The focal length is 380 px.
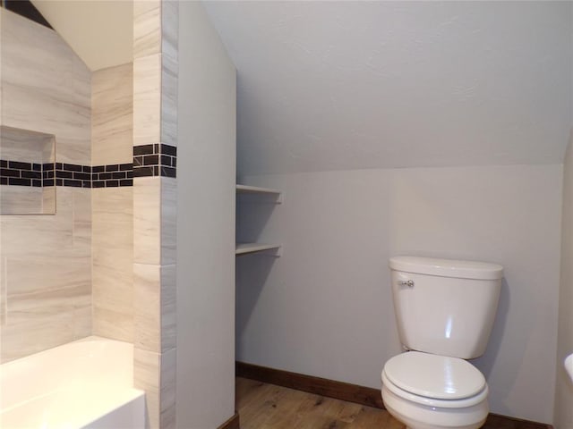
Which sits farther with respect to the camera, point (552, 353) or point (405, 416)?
point (552, 353)

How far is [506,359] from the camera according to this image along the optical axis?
6.04 feet

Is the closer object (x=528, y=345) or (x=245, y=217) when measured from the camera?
(x=528, y=345)

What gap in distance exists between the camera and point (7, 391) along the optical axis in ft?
4.91

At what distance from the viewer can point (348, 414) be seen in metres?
2.02

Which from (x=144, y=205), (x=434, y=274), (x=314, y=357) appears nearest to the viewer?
(x=144, y=205)

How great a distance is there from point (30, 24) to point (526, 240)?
2.45 metres

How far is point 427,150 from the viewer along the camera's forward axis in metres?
1.90

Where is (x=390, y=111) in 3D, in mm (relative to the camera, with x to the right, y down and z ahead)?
(490, -486, 1786)

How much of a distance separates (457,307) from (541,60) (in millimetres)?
1048

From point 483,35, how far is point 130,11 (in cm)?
141

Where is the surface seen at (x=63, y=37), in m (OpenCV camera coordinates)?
(-1.04, -0.83, 1.78)

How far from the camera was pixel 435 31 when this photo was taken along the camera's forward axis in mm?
1445

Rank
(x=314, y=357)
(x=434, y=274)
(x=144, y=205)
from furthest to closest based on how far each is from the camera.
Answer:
(x=314, y=357) > (x=434, y=274) > (x=144, y=205)

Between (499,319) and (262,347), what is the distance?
137 centimetres

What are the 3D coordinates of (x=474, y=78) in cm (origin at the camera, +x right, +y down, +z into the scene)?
(77, -56, 155)

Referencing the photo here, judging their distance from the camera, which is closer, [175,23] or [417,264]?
[175,23]

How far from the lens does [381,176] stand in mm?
2088

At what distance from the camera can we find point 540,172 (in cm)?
178

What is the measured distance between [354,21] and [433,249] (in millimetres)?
1165

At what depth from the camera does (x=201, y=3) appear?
155cm

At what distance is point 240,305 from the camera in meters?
2.50

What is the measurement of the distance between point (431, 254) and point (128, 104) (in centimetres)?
169
